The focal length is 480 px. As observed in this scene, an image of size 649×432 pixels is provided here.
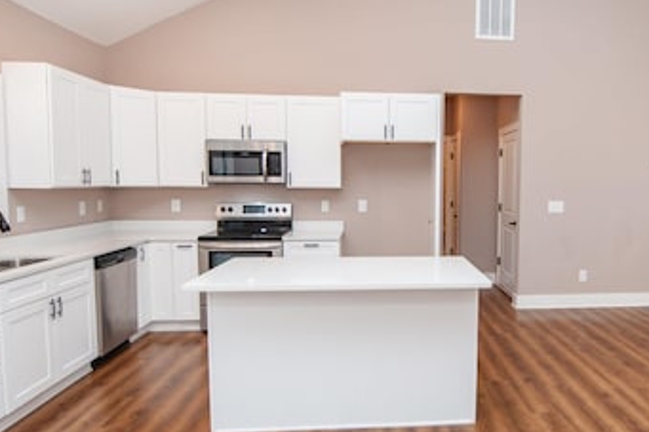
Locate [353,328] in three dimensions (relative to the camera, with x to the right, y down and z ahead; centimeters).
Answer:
(21, 68, 293)

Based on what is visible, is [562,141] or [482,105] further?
[482,105]

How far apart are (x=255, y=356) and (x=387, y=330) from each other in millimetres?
798

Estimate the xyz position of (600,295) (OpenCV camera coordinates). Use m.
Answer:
(3.29, 0.95, 5.10)

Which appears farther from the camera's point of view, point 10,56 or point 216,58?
point 216,58

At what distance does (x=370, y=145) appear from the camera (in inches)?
214

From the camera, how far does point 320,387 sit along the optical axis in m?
2.98

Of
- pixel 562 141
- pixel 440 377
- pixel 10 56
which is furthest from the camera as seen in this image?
pixel 562 141

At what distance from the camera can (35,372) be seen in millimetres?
3524

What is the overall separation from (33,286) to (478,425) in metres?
2.96

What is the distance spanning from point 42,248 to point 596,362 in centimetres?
467

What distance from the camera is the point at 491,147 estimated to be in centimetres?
651

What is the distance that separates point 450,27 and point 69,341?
14.9 ft

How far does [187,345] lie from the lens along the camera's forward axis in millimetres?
4733

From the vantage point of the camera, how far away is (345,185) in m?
5.46

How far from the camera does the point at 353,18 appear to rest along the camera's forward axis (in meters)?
5.26

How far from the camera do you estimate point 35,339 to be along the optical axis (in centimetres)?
353

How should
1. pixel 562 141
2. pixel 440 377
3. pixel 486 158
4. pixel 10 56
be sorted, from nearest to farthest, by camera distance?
pixel 440 377
pixel 10 56
pixel 562 141
pixel 486 158

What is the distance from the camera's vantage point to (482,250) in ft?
21.6

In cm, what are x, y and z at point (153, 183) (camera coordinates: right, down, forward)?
(-160, -32, 523)

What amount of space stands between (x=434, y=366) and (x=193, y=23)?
441 centimetres

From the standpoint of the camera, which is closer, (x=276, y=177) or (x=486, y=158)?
(x=276, y=177)

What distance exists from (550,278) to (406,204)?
6.31 feet
